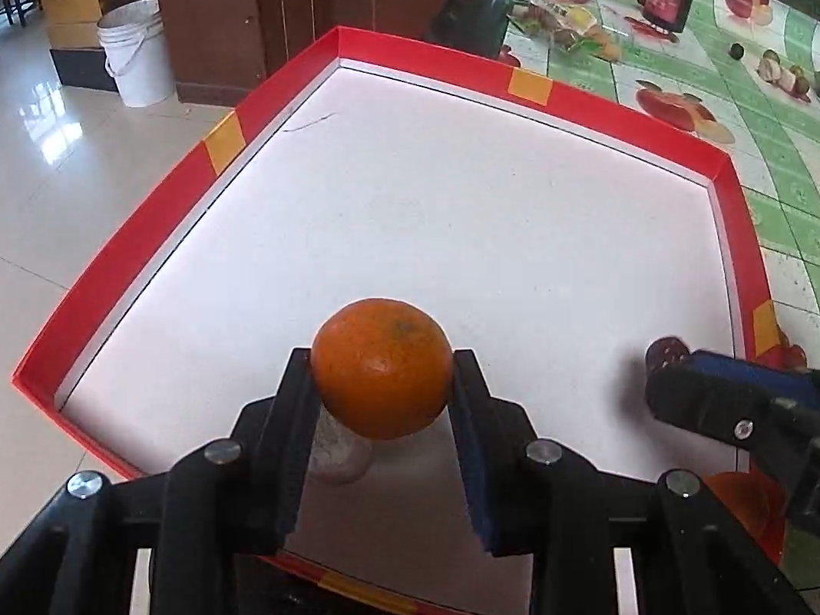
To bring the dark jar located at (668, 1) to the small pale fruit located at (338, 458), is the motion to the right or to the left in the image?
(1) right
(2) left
(2)
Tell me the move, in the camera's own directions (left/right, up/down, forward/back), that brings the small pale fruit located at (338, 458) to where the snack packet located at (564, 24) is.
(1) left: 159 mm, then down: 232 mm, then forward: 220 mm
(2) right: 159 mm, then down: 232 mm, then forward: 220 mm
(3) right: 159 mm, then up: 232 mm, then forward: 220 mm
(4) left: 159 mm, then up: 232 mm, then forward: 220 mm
(3)
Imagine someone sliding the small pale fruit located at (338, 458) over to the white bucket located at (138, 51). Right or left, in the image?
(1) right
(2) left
(2)
